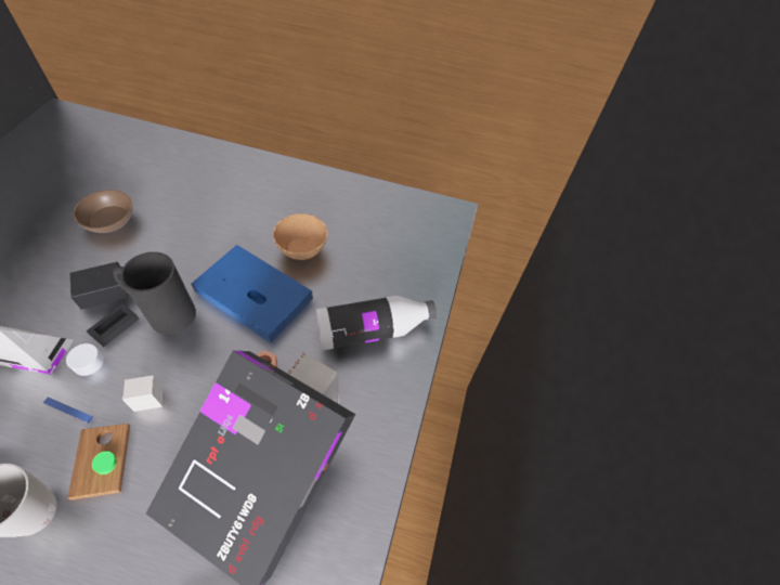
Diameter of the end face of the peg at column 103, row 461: 25 mm
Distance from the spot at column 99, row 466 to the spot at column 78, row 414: 91 mm
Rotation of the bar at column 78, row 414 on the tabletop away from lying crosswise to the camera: 21°
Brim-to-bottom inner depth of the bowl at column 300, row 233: 38 mm
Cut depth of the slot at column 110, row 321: 10 mm
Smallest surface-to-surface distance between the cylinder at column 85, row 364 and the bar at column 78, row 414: 42 mm
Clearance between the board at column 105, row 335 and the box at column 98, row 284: 17 mm
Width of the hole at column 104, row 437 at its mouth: 19 mm
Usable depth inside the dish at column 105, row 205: 25 mm
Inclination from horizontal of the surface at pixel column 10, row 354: 90°
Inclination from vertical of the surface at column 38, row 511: 6°
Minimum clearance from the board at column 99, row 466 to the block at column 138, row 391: 19 mm
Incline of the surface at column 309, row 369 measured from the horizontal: 0°
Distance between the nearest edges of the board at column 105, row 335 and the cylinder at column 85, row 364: 9 mm
